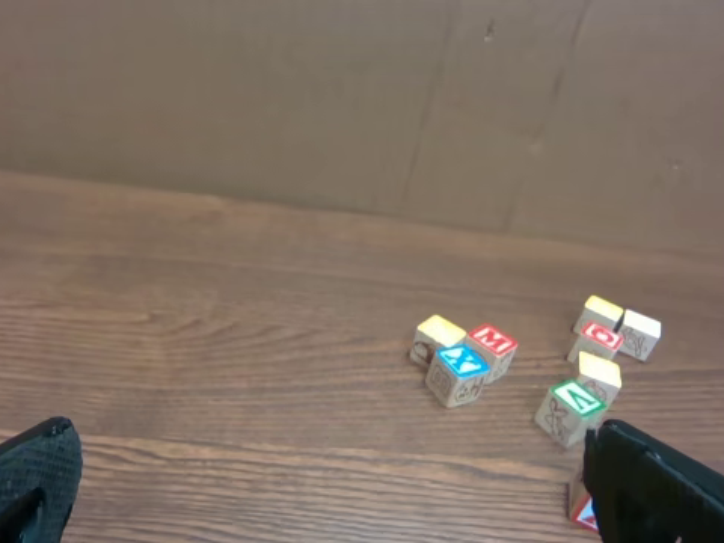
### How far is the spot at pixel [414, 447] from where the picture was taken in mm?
319 mm

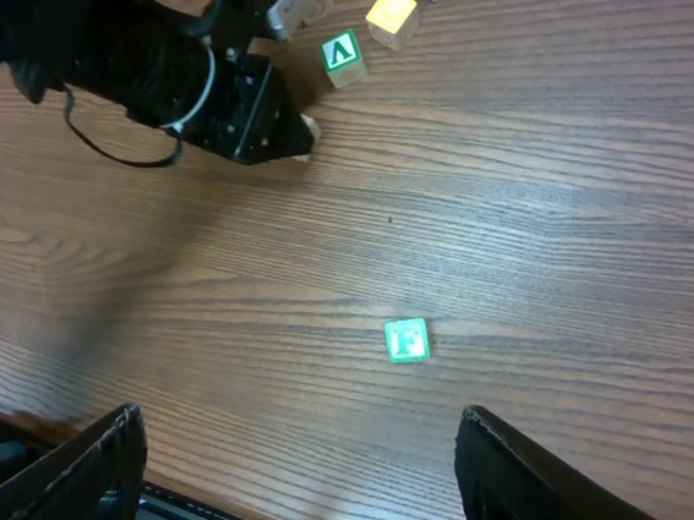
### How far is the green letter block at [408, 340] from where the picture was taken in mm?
347 mm

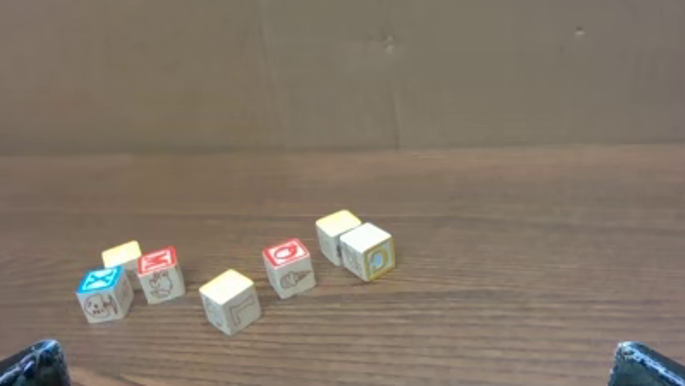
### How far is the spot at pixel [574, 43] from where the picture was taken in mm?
544 mm

